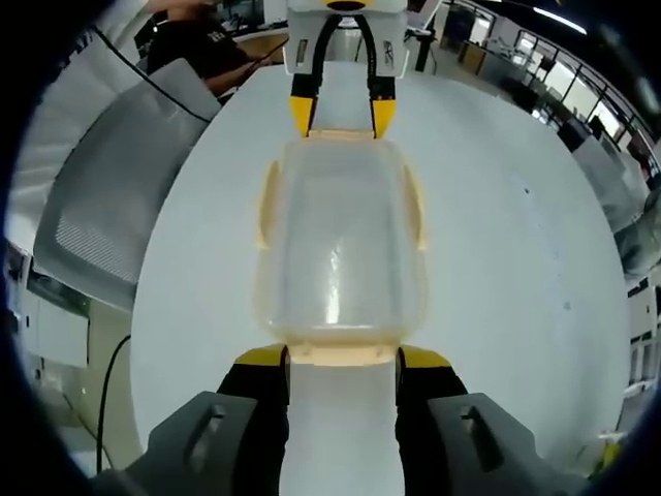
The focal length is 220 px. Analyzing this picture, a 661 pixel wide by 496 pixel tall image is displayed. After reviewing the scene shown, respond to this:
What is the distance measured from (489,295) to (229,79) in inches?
37.85

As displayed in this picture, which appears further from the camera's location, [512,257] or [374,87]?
[512,257]

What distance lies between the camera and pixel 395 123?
1.029 feet

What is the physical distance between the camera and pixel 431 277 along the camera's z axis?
0.674ft

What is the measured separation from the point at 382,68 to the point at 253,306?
0.779 feet

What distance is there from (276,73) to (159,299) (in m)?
0.586

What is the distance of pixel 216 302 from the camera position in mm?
188

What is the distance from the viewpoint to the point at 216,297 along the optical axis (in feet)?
0.624

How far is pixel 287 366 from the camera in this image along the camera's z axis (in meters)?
0.090

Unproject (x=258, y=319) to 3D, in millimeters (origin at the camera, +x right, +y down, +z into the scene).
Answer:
(-73, 62, 184)

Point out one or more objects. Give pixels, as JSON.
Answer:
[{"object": "person", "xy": [197, 42]}, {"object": "container", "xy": [341, 248]}]

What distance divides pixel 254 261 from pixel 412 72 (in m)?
0.672

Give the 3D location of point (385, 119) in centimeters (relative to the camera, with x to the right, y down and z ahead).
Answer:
(4.1, -11.6, 16.4)

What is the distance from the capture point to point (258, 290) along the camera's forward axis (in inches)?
7.63

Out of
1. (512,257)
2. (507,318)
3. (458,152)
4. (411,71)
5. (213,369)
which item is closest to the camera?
(213,369)

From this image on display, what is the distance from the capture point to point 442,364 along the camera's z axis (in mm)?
80

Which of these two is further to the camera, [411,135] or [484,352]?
[411,135]

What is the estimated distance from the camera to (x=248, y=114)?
0.326 metres
